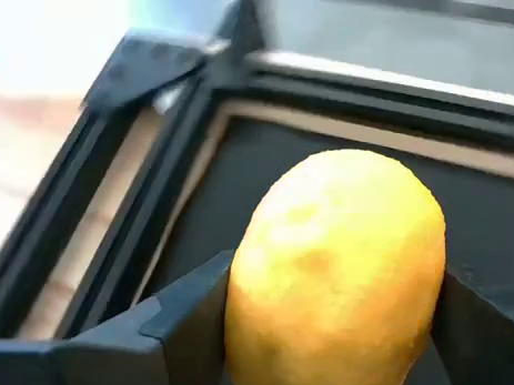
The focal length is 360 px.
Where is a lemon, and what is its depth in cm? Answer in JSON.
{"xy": [334, 272], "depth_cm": 7.5}
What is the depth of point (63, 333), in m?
0.173
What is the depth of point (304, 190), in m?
0.085
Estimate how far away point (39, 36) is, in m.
0.268
